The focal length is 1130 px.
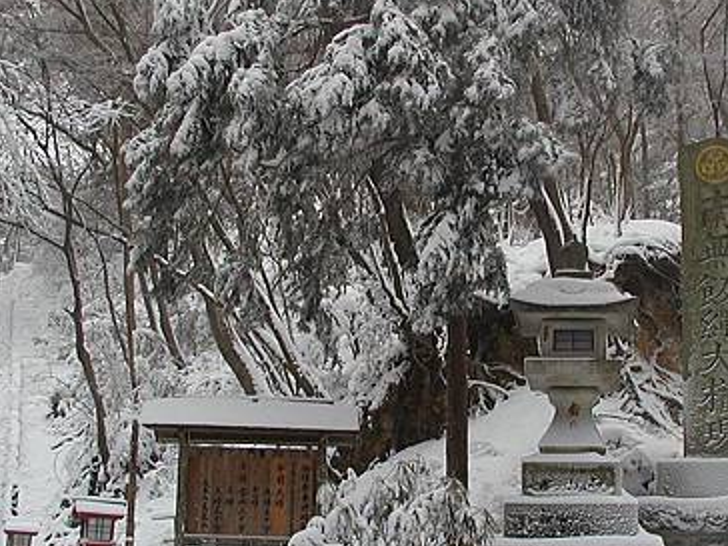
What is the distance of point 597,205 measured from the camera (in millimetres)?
18930

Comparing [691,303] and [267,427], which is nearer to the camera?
[267,427]

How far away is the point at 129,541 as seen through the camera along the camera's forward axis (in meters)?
9.96

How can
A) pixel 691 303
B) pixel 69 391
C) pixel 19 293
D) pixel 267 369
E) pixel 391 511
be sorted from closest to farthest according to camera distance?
pixel 391 511 < pixel 691 303 < pixel 267 369 < pixel 69 391 < pixel 19 293

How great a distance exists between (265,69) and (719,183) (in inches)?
206

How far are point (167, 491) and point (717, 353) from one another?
36.8ft

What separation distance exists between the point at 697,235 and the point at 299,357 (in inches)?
185

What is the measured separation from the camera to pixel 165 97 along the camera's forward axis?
9901mm

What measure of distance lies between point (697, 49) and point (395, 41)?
19.6ft

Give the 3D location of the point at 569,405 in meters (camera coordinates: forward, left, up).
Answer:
(9.81, -1.80, -1.16)

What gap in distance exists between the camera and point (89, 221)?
20.3 meters

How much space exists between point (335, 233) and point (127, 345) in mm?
8669

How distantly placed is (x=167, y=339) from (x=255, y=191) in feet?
20.3

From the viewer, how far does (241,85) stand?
9125 mm

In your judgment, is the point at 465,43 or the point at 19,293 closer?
the point at 465,43

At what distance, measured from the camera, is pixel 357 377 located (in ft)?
47.1

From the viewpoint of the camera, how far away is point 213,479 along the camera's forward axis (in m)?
8.73

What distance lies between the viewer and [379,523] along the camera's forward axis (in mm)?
7882

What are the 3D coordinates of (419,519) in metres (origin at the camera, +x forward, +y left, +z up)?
(7.68, -0.38, -1.68)

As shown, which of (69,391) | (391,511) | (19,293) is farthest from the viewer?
(19,293)

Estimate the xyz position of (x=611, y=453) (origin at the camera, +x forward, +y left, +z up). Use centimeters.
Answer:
(1203, -266, -194)

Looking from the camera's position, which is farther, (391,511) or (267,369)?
(267,369)

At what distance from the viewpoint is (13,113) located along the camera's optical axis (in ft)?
30.3
